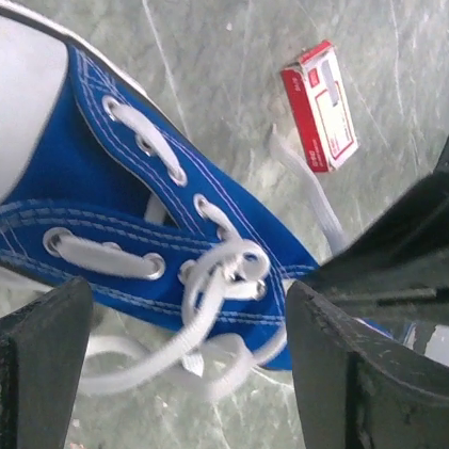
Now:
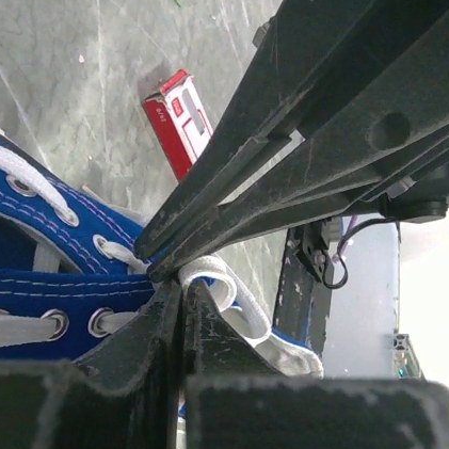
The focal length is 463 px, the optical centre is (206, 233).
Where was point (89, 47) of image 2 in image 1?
[238, 15]
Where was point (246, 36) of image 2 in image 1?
[411, 3]
